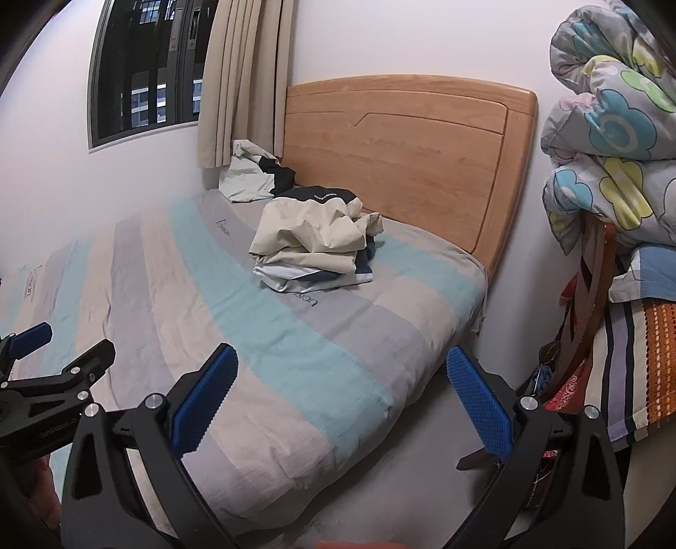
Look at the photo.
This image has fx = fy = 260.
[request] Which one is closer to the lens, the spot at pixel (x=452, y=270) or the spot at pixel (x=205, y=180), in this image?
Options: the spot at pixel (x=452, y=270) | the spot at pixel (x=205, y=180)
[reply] the spot at pixel (x=452, y=270)
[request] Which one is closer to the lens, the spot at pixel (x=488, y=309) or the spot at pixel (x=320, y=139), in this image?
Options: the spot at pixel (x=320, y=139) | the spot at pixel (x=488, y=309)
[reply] the spot at pixel (x=488, y=309)
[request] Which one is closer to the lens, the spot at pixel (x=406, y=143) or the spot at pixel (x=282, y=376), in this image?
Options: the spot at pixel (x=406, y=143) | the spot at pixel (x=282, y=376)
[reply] the spot at pixel (x=282, y=376)
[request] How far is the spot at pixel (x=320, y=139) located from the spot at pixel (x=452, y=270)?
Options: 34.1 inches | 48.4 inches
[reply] 34.1 inches
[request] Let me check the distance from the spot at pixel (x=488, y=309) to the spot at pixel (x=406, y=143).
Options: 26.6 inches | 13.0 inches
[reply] 26.6 inches
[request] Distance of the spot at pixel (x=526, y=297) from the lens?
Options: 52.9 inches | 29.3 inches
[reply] 29.3 inches
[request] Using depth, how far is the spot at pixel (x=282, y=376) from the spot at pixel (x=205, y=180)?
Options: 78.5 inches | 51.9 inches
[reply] 51.9 inches
